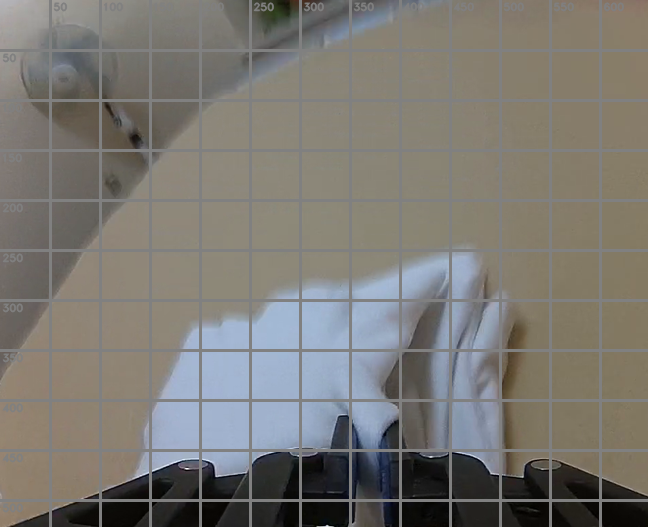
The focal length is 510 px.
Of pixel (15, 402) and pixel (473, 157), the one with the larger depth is pixel (15, 402).
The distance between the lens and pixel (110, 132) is two thousand two hundred thirty millimetres.
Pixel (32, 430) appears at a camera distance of five hundred fifty-three millimetres.
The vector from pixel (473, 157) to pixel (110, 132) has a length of two thousand one hundred forty-eight millimetres.
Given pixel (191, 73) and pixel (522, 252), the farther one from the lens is pixel (191, 73).
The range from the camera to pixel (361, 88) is nine hundred one millimetres.
